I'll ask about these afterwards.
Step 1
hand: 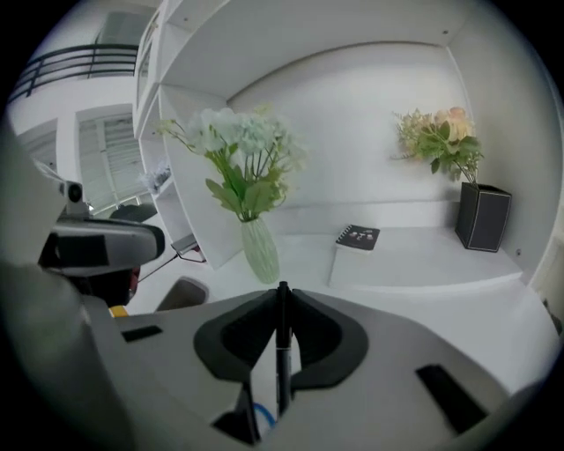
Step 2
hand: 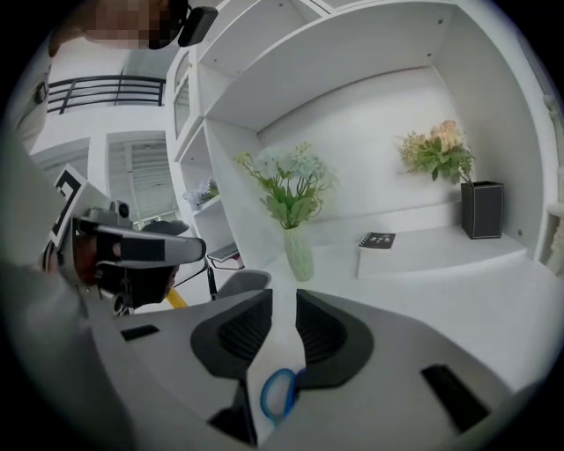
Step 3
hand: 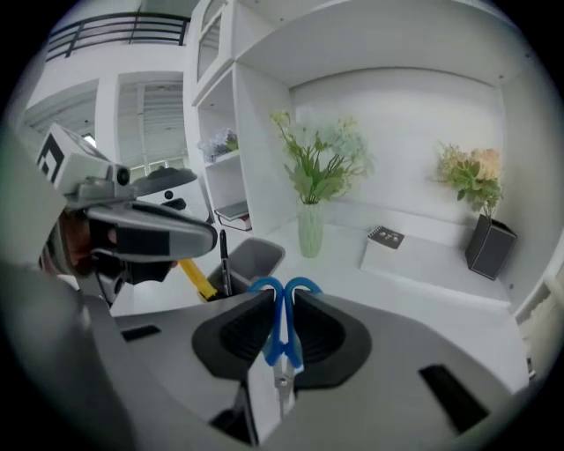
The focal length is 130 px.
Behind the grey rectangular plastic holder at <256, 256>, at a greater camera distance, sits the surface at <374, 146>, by 8.5 cm.
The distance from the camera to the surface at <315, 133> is 15.7 cm.
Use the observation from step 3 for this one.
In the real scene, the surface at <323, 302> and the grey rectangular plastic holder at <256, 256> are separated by 16.4 cm, point to point.
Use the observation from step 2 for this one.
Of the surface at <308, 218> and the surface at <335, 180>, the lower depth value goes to the surface at <335, 180>.
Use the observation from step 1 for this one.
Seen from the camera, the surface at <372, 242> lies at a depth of 25.0 cm.
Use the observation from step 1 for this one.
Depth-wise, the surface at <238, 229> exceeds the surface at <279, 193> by 21.9 cm.
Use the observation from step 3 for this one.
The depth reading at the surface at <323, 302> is 8.0 cm.
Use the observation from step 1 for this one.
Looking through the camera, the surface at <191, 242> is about 35.4 cm away.
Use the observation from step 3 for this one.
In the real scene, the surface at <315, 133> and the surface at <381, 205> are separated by 33.2 cm, point to point.
